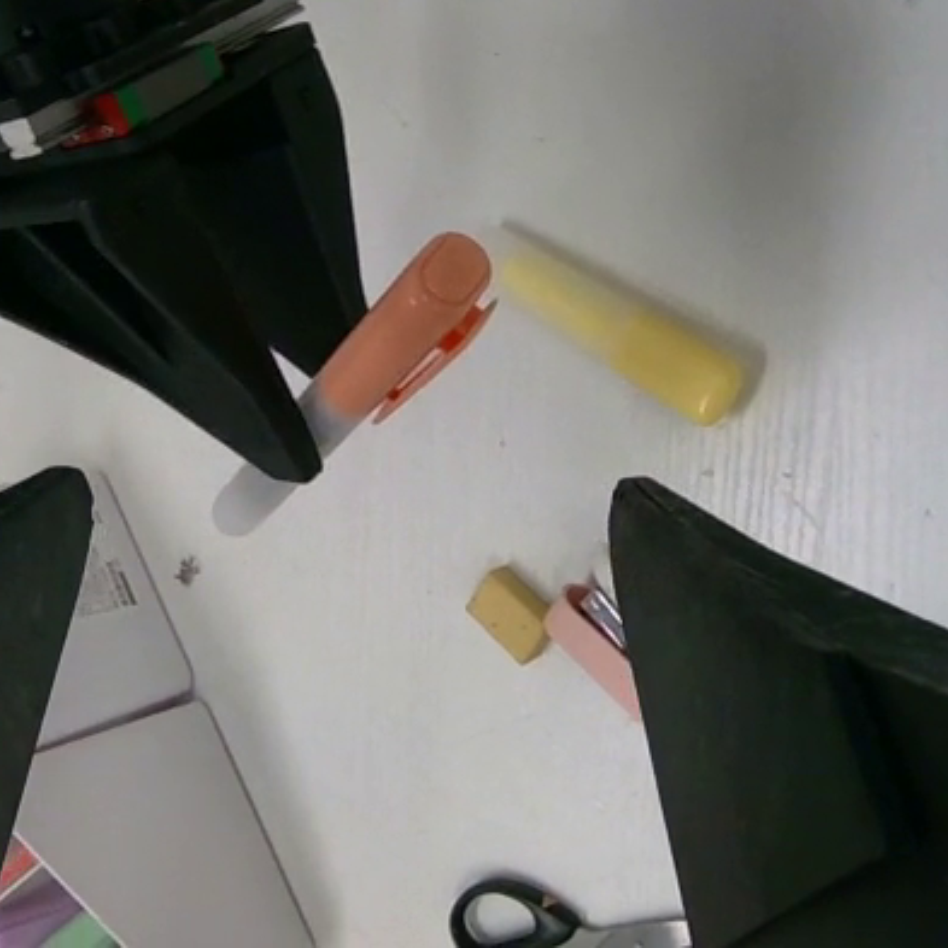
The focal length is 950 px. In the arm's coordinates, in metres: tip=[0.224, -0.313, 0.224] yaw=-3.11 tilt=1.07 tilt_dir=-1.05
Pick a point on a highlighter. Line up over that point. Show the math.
Highlighter: pixel (404, 341)
Where the gripper would land: (778, 435)
Error right in the image ~ -0.010 m
Error up in the image ~ 0.024 m
Image right, in the arm's axes = (cos(yaw), sin(yaw)) = (cos(-3.11), sin(-3.11)) = (-1.000, -0.032)
Image up, in the arm's axes = (-sin(yaw), cos(yaw)) = (0.032, -1.000)
Move = error right * image right + error up * image up = -0.010 * (-1.000, -0.032) + 0.024 * (0.032, -1.000) = (0.011, -0.024) m
New position = tip + move = (0.224, -0.313) + (0.011, -0.024) = (0.235, -0.337) m
Distance to move = sqrt(0.011**2 + (-0.024)**2) = 0.026 m
Lined up to begin with (within 0.02 m)? 0.026 >= 0.02, so no
